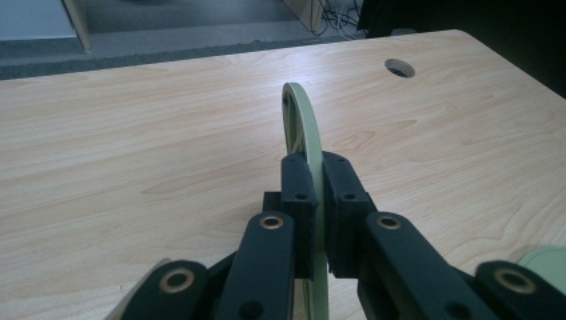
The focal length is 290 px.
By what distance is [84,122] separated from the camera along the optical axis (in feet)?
0.930

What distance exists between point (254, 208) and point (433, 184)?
0.193 m

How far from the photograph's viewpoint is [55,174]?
24.4 centimetres

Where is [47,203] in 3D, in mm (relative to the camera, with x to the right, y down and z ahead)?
(-187, 34, 228)

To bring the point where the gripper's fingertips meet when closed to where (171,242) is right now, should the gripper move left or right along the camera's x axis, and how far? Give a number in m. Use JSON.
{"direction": "left", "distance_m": 0.097}

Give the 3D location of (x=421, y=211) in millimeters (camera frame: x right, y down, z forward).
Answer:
(135, 50, 284)

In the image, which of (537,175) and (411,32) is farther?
(411,32)

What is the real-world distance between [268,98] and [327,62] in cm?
12.9

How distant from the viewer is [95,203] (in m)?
0.234

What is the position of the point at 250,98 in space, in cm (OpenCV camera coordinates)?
(-3.9, -7.4, 34.5)

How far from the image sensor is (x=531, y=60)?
83.4cm

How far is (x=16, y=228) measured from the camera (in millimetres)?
213

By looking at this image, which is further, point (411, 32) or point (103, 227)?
point (411, 32)

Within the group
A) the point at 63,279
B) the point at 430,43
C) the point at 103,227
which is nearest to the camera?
the point at 63,279

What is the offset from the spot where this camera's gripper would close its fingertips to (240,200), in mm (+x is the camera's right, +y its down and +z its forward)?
(-47, 29, 145)

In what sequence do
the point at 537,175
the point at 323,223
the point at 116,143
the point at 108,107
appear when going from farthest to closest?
1. the point at 537,175
2. the point at 108,107
3. the point at 116,143
4. the point at 323,223

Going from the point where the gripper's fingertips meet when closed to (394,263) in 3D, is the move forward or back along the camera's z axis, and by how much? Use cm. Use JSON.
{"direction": "back", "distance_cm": 5.5}

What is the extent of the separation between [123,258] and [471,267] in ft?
0.948

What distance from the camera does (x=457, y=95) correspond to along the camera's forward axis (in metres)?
0.426

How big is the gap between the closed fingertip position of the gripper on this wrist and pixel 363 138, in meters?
0.238

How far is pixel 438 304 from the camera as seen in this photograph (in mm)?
48

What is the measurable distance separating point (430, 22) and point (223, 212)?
1.423 meters

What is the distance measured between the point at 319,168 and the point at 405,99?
345 millimetres

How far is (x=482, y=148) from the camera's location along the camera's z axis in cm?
35.9

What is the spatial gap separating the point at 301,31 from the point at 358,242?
67.68 inches

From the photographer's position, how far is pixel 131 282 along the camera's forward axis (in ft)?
0.669
